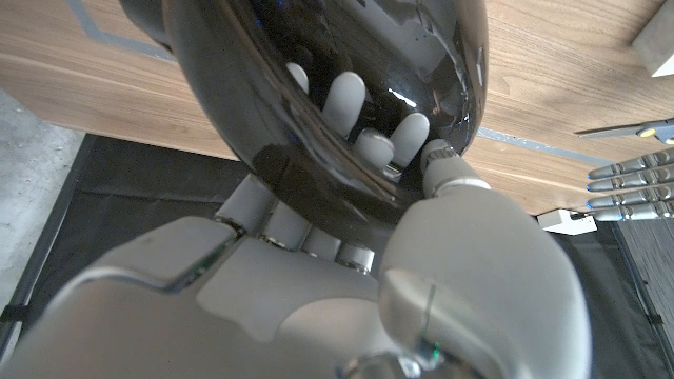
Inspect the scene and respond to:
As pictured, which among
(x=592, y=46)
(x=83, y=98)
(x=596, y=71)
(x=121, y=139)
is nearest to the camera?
(x=592, y=46)

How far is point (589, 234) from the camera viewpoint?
2.684 feet

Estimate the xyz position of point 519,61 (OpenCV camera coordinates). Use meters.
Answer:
(0.244, -0.172, 0.319)

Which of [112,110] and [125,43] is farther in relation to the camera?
[112,110]

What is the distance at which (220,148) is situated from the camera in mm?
531

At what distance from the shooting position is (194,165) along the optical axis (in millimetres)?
562

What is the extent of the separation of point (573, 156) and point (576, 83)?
22.2cm

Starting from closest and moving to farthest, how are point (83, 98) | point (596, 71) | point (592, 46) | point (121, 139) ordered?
point (592, 46) → point (596, 71) → point (83, 98) → point (121, 139)

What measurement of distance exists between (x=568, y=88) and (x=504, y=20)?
0.568ft

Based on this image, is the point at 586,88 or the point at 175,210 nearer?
the point at 586,88

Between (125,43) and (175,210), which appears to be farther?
(175,210)

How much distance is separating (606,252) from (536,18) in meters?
0.941

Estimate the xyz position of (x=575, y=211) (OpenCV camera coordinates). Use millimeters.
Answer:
(735, 39, 733)

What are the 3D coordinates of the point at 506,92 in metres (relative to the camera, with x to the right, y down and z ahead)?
(0.256, -0.151, 0.362)

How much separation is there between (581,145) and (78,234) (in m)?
1.021

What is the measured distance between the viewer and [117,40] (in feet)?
1.042

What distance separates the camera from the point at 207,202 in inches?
21.42

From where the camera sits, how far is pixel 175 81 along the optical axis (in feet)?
1.228

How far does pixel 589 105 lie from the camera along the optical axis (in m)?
0.379

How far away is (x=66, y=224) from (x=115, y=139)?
0.188 m

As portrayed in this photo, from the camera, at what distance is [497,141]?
46.5 cm

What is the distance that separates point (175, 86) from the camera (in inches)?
15.03

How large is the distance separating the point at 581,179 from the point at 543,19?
492 millimetres
